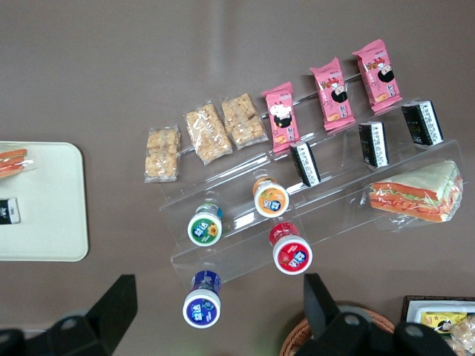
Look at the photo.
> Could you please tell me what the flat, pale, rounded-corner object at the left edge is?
It is a pale tray with items resting on it.
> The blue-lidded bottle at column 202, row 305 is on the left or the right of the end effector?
To reach the blue-lidded bottle at column 202, row 305, the hand has to go left.
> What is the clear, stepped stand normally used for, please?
It is normally used for displaying or organising items on raised tiers.
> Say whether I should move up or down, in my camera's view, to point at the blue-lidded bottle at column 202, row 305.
For the fingers to point right at the blue-lidded bottle at column 202, row 305, the wrist-cam view says move down.
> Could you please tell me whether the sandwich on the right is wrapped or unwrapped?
The sandwich on the right is wrapped in clear plastic.
